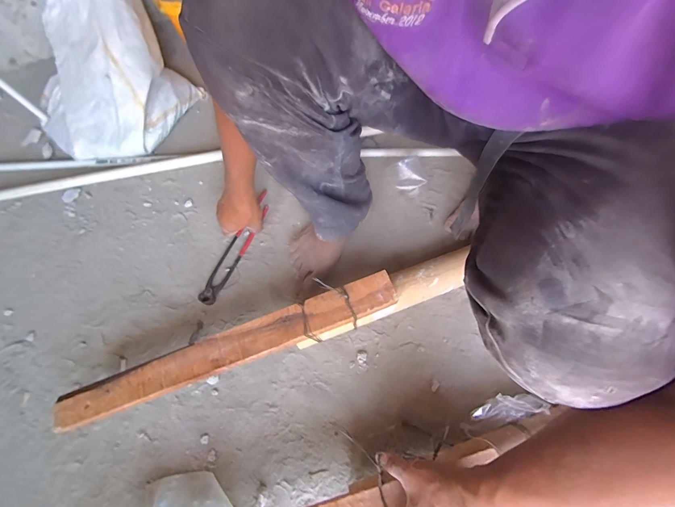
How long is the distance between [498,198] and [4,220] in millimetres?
964

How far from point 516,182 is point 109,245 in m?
0.740

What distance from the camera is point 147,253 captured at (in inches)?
26.20

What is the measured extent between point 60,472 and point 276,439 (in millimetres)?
345

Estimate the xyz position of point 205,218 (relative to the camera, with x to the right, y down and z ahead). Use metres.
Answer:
(-0.286, -0.076, 0.702)

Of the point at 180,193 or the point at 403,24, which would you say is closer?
the point at 403,24

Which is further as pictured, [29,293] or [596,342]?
[29,293]

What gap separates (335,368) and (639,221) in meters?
0.454

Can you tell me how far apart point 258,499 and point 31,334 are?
0.519 metres

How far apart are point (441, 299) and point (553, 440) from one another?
1.059ft

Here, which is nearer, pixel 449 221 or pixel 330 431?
pixel 330 431

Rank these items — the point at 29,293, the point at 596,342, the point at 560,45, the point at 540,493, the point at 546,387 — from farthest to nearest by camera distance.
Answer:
the point at 29,293, the point at 540,493, the point at 546,387, the point at 596,342, the point at 560,45

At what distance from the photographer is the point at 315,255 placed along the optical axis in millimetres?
610

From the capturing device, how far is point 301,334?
496mm

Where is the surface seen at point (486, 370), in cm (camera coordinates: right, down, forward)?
(25.0, 19.7, 54.3)

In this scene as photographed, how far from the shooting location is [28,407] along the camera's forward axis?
21.92 inches

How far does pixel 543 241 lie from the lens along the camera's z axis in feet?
0.797

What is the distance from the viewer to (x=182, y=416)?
54.3 cm

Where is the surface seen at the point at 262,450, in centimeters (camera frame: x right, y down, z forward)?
(-12.0, 31.5, 51.6)

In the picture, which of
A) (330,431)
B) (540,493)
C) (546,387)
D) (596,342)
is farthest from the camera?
(330,431)

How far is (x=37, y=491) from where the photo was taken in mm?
502

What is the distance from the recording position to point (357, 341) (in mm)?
575

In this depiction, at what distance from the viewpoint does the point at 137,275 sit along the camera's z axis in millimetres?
647
